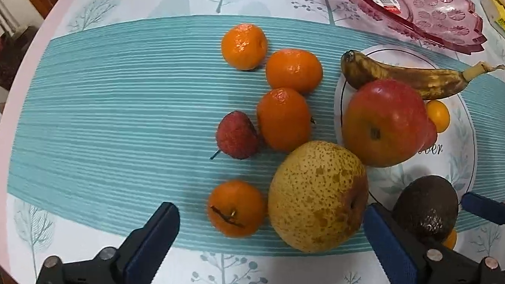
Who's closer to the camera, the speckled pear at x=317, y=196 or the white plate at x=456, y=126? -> The speckled pear
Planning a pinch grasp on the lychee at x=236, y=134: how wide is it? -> 0.031 m
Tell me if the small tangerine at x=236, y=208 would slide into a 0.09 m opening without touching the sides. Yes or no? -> Yes
